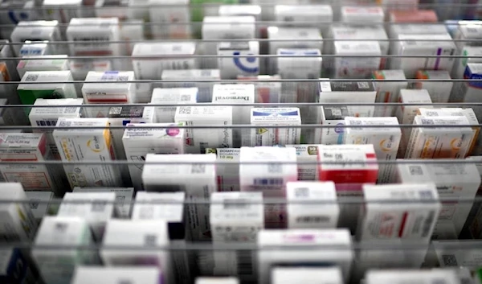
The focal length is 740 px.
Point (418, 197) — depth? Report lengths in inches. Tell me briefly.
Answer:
About 26.3 inches.
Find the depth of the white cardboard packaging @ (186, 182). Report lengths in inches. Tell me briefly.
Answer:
Close to 27.5 inches.
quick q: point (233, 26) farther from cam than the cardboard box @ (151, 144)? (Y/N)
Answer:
Y.
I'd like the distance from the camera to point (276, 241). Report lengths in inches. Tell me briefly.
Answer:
Depth: 25.1 inches.
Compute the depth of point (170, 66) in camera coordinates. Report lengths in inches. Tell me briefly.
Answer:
It's roughly 34.9 inches from the lens.
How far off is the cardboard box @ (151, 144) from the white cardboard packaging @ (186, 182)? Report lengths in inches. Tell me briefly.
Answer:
About 2.8 inches, straight-line.
